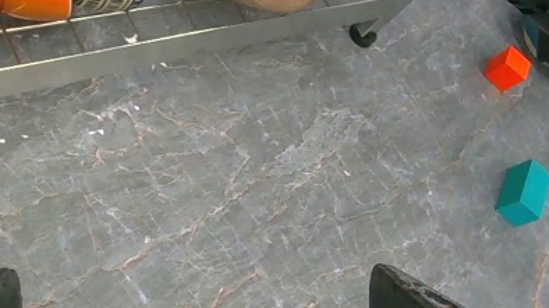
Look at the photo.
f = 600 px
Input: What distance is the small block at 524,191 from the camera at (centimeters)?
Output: Depth: 48.7 cm.
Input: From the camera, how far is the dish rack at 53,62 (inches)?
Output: Roughly 12.9 in from the viewpoint.
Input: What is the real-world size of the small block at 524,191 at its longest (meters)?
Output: I'd guess 0.056 m.
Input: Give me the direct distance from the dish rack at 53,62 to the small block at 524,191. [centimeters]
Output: My estimate is 38.4 cm.
